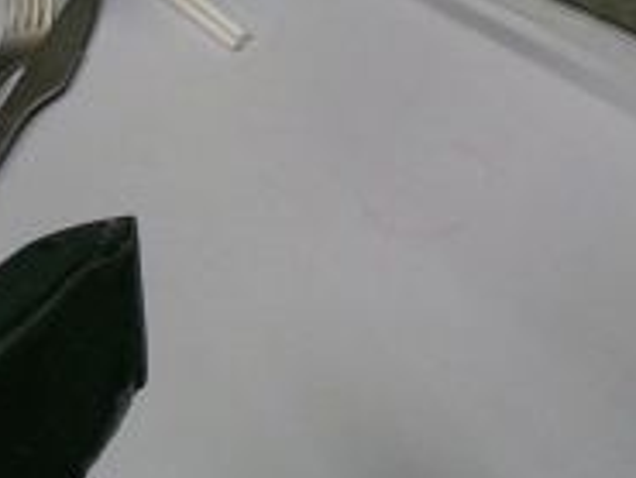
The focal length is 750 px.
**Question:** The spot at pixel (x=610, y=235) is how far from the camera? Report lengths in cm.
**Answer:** About 19.2 cm.

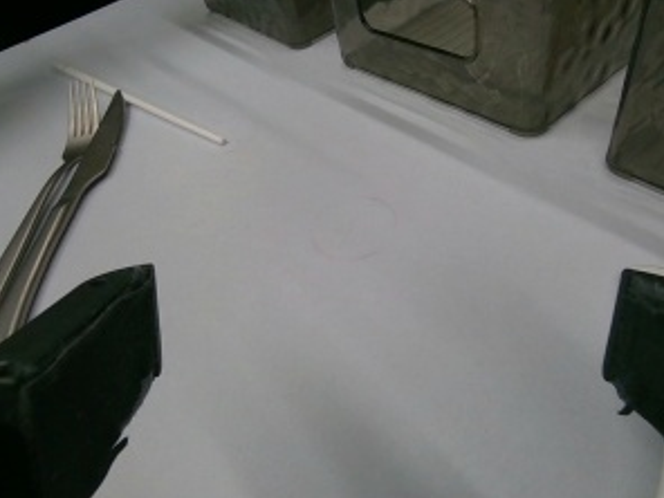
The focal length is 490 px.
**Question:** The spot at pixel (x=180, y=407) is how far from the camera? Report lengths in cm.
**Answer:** About 17.9 cm.

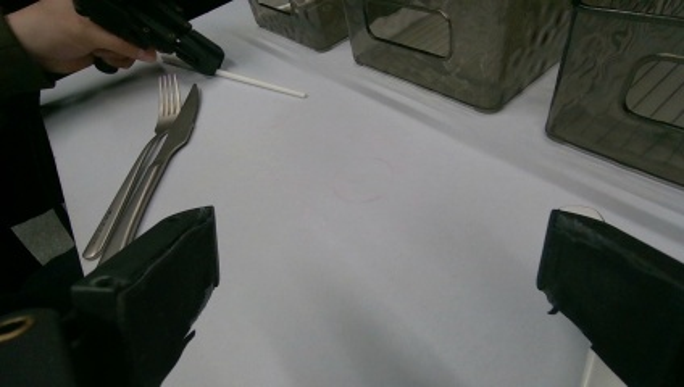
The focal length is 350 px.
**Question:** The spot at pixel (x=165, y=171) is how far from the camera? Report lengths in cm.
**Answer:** About 27.7 cm.

